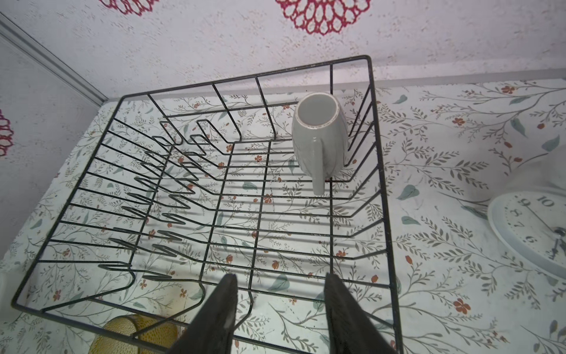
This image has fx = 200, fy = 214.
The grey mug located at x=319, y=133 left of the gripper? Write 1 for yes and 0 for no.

0

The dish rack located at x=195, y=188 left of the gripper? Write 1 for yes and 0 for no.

1

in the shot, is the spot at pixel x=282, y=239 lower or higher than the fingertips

higher

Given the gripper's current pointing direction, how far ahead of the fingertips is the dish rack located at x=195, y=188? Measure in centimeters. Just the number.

28.0

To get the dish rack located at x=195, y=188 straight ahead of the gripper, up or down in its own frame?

down

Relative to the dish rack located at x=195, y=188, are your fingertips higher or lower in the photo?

lower

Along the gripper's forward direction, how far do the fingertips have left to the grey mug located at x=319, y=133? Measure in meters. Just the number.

0.162

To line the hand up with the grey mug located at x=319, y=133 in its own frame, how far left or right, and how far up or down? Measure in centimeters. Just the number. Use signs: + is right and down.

[4.3, -2.4]

